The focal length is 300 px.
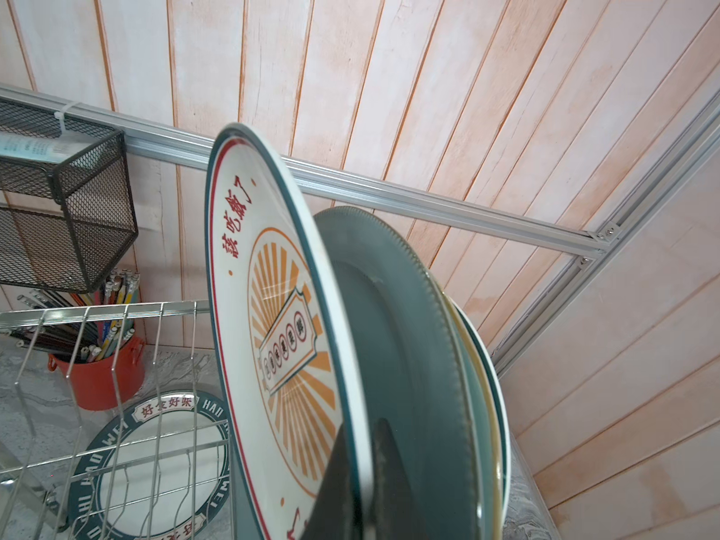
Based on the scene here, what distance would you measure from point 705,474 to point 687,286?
0.238 metres

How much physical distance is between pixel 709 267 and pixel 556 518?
0.493 meters

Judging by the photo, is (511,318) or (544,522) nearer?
(544,522)

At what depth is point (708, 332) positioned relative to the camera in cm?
42.4

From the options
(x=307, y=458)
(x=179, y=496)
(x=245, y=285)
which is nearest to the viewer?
(x=307, y=458)

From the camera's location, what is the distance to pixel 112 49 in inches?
12.87

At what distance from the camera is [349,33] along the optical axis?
34.5 centimetres

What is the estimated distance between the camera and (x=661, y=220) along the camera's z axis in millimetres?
484

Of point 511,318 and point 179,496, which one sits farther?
point 511,318

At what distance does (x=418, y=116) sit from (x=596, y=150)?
0.290 m

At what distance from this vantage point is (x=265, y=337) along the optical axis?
0.618 ft

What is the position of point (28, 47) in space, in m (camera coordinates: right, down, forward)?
(-0.350, -0.221, 0.316)

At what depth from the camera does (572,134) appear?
1.445 ft

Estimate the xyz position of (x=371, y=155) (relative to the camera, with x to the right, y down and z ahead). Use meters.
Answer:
(0.016, -0.155, 0.431)

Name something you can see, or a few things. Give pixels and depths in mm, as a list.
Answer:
- sunburst plate (278, 327): 172 mm

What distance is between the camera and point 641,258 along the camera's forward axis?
0.506 m

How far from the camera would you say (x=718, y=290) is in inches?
16.47

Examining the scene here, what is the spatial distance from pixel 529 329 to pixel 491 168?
0.388 m
